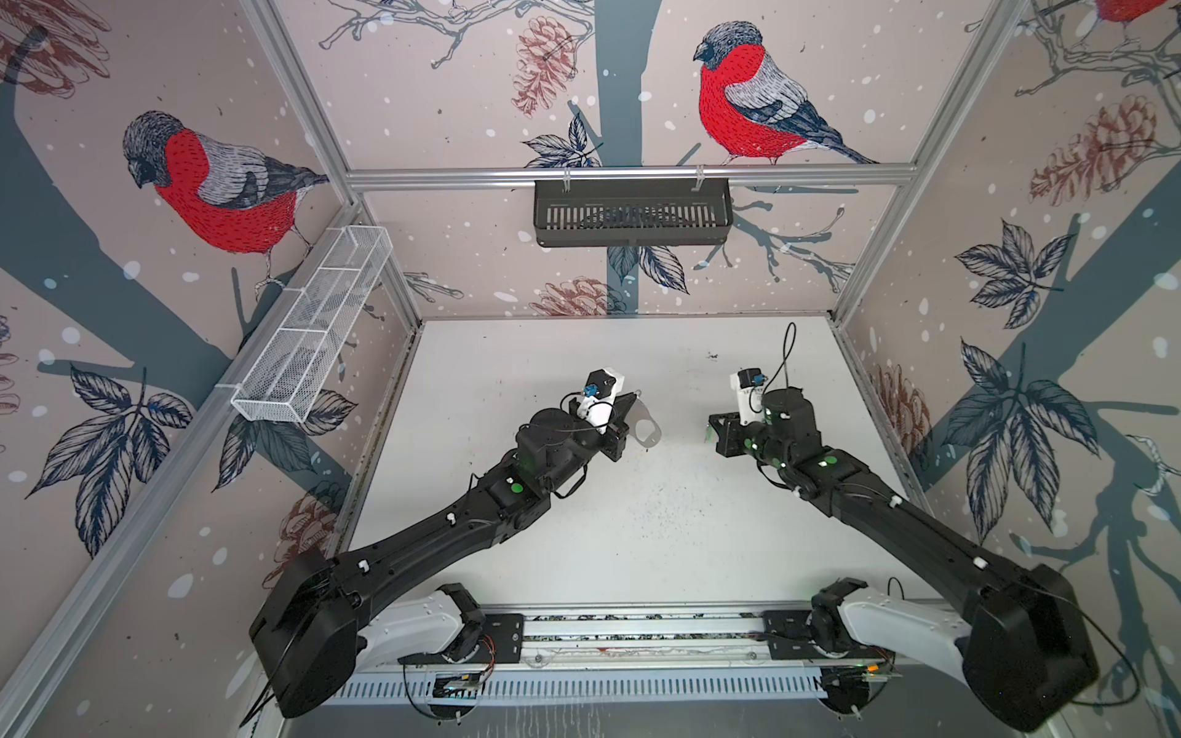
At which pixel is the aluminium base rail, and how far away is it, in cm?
(583, 656), 73.6 cm
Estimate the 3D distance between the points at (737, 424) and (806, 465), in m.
0.148
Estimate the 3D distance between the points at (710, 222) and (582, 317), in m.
0.480
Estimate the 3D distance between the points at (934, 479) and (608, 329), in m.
0.835
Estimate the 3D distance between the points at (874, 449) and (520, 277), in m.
0.950
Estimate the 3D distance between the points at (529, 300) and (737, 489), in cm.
73.5
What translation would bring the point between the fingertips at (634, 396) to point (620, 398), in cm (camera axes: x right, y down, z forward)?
-2.3, 0.0, -2.8
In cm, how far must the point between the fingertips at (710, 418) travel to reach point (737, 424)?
10.6
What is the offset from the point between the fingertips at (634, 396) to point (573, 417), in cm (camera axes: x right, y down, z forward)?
-9.8, 3.0, -3.3
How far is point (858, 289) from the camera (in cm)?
119.5
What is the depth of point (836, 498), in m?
0.568
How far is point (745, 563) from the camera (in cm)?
83.2
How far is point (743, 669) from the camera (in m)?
0.719
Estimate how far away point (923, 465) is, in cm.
95.2
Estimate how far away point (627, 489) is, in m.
0.925
